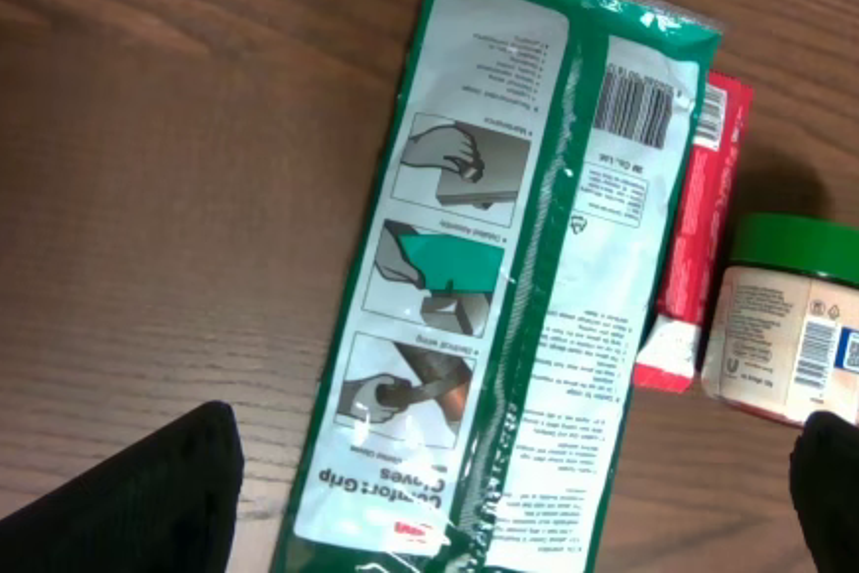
> Trimming the picture strip by strip from its top, does the packet seen at (473, 398) survive longer than the barcode seen at (635, 99)?
Yes
> Does moving the barcode seen at (635, 99) to the image centre require decreasing its x-coordinate?
Yes
> A tray lid slides in from the camera's right side. Which is hidden last: the packet seen at (473, 398) or the barcode seen at (635, 99)?
The packet
